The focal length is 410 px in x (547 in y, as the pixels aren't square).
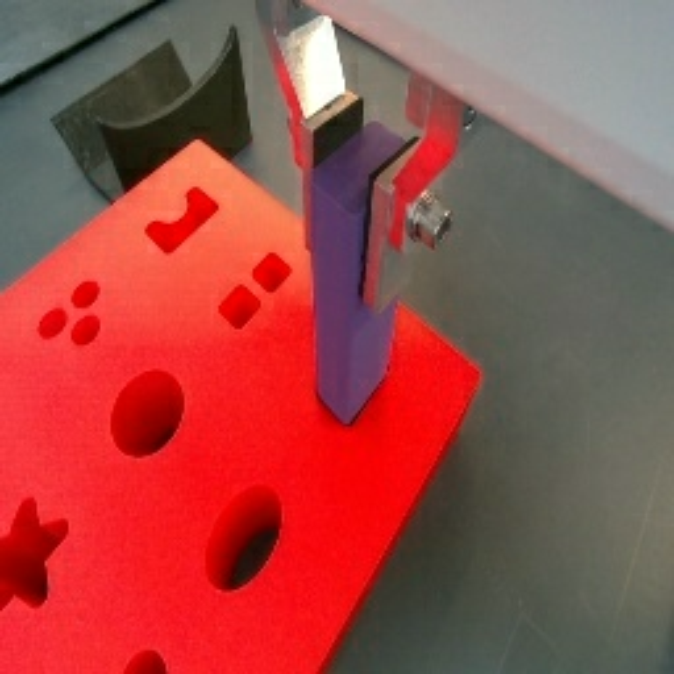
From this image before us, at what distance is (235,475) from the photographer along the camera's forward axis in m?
0.185

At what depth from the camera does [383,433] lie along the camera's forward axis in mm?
194

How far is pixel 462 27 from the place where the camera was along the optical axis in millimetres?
71

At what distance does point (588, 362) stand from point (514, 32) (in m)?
0.250

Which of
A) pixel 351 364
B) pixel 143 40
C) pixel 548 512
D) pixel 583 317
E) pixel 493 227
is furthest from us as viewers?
pixel 143 40

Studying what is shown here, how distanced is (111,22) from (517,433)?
1.688ft

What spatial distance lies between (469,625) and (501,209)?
23.5cm

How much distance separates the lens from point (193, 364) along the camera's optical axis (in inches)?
8.25

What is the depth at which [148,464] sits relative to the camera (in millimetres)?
187

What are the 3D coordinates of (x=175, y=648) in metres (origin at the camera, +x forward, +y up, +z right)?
(0.155, -0.088, -0.059)

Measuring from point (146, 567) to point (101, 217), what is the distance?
0.169 metres

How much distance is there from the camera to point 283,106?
391 millimetres

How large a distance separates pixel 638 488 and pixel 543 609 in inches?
3.24

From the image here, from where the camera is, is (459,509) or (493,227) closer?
(459,509)

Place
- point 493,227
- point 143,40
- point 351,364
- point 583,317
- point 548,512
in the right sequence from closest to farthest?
point 351,364, point 548,512, point 583,317, point 493,227, point 143,40

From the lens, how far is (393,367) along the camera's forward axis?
209 mm

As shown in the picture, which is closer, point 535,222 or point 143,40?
point 535,222

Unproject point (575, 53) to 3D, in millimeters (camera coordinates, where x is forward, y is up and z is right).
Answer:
(62, 33, 38)

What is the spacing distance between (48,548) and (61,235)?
20.3cm

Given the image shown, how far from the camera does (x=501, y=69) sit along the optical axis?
0.229 ft

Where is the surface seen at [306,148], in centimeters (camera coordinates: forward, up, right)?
(13.0, 4.5, -0.7)

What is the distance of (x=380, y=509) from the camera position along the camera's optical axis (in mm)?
179

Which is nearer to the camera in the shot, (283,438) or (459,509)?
(283,438)
